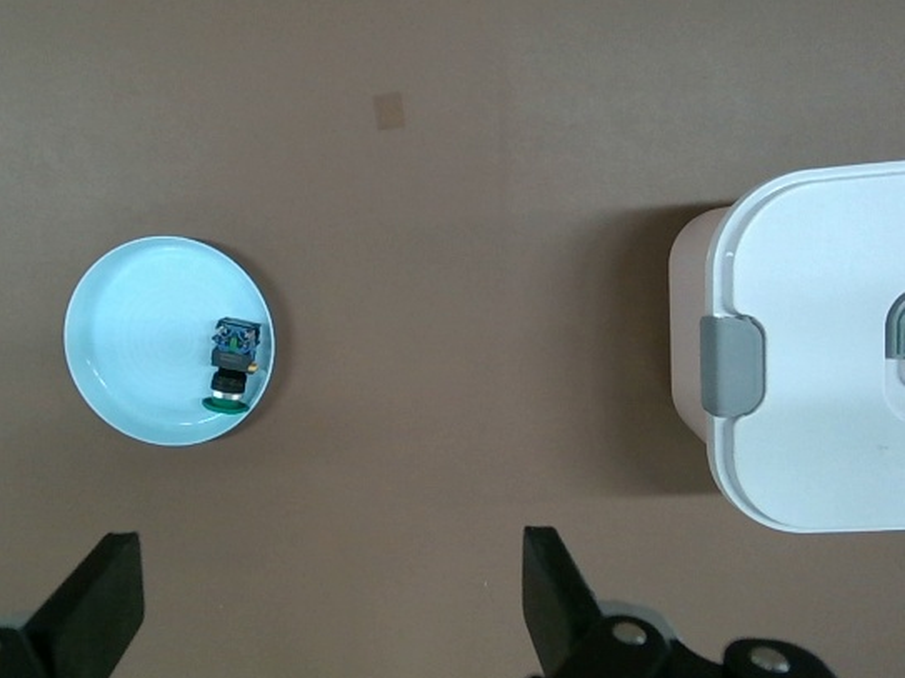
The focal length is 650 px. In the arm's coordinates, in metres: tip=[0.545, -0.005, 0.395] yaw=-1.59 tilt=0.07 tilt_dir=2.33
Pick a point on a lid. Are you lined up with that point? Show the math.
Lid: pixel (802, 365)
Spot straight below the gripper: (387, 306)
Error right in the image ≈ 0.265 m
Error up in the image ≈ -0.017 m
Image right, in the arm's axes = (cos(yaw), sin(yaw)) = (cos(-1.59), sin(-1.59)) = (-0.019, -1.000)
Image up, in the arm's axes = (-sin(yaw), cos(yaw)) = (1.000, -0.019)
Move = error right * image right + error up * image up = 0.265 * (-0.019, -1.000) + (-0.017) * (1.000, -0.019) = (-0.022, -0.265) m
Target = tip + move = (0.545, -0.005) + (-0.022, -0.265) = (0.523, -0.270) m
Length of the move = sqrt((-0.022)^2 + (-0.265)^2) = 0.266 m
Lined up (within 0.02 m)? 0.266 >= 0.02, so no
